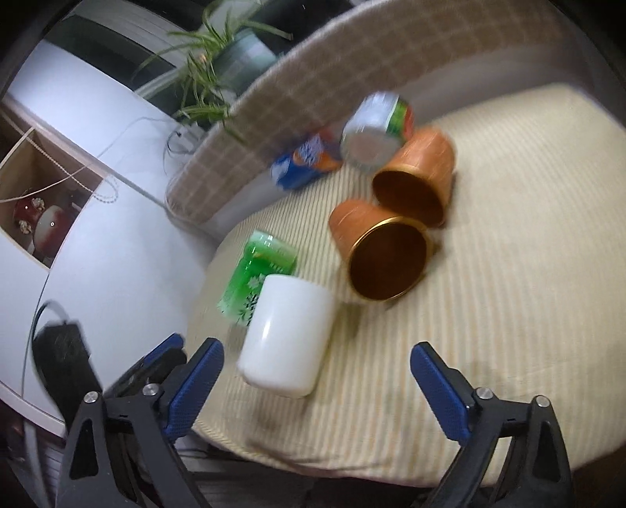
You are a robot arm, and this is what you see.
distance camera the surface at [167, 301]
[centimeters]
=> 52.6
the white wall @ [117, 254] vs the surface at [394, 199], which is further away
=> white wall @ [117, 254]
Q: distance between the surface at [394, 199] and the surface at [236, 197], in centimeters?
=> 40.9
How far off is the white wall @ [117, 254] from the surface at [174, 135], in centimeters?
=> 42.0
Say the depth of the surface at [236, 197]. [centimeters]
=> 51.8
